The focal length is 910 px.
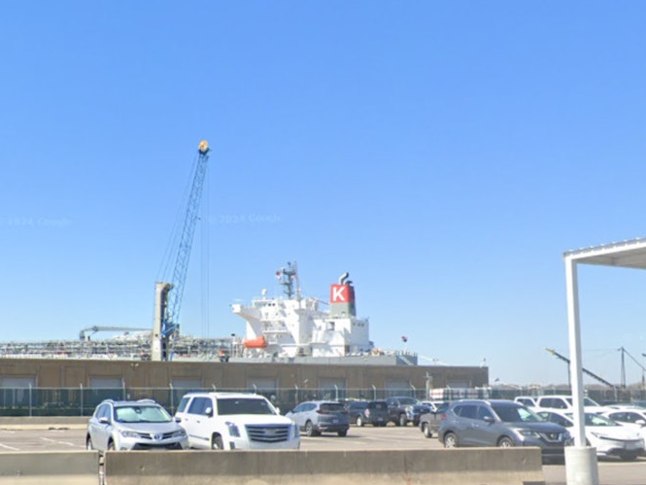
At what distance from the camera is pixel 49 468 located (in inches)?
574

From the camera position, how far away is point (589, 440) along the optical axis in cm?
2386

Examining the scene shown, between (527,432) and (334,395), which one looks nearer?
(527,432)

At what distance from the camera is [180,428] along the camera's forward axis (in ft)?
66.1

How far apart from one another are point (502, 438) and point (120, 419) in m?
9.00

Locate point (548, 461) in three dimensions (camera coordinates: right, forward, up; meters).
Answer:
(5.47, 21.94, -5.31)

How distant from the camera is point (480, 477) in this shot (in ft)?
54.6

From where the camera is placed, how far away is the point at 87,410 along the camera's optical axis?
2016 inches

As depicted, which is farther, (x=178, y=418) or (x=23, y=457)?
(x=178, y=418)

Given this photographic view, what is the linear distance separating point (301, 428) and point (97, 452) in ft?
73.9

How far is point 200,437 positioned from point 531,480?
26.8 ft

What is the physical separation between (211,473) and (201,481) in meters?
0.21

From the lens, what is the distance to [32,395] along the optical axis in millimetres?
50012

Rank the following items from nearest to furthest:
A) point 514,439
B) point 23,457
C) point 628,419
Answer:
point 23,457, point 514,439, point 628,419

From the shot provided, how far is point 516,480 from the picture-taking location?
16791mm

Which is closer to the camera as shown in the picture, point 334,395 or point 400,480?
point 400,480

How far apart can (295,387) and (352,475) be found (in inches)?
1895

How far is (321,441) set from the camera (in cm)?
3193

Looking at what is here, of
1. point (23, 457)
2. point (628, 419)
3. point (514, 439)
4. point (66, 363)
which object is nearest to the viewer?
point (23, 457)

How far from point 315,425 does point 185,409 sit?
1366cm

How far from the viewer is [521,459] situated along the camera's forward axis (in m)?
17.0

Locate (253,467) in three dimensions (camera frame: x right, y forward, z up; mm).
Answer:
(-1185, 15417, -3822)

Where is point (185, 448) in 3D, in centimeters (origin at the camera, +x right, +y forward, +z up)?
(-302, 1992, -451)
